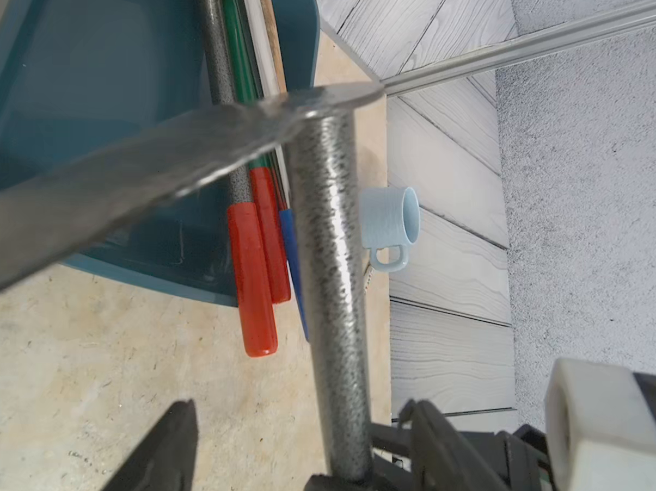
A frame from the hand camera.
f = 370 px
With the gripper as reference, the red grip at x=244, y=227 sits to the left.
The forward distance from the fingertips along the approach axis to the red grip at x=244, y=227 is 0.179 metres.
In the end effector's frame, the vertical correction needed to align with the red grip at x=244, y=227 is 0.052 metres down.
